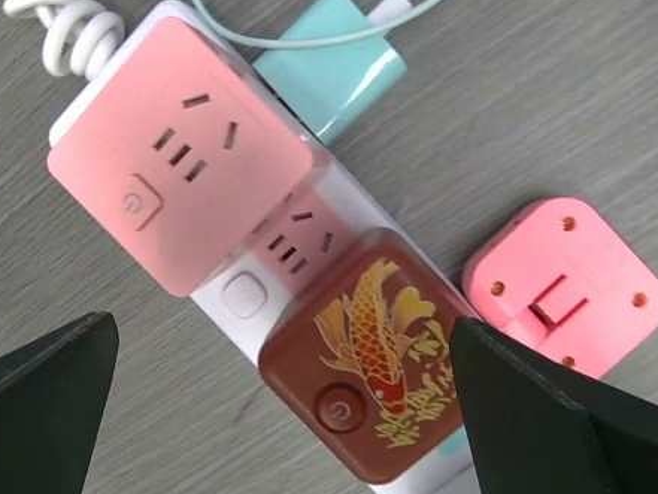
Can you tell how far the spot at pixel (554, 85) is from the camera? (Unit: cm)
23.4 cm
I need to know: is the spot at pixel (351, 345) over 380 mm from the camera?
no
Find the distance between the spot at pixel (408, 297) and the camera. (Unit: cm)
16.4 cm
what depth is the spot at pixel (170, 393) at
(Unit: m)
0.270 m
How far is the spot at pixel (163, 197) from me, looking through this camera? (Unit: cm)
16.3 cm
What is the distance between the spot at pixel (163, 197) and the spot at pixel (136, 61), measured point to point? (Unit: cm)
3.8 cm
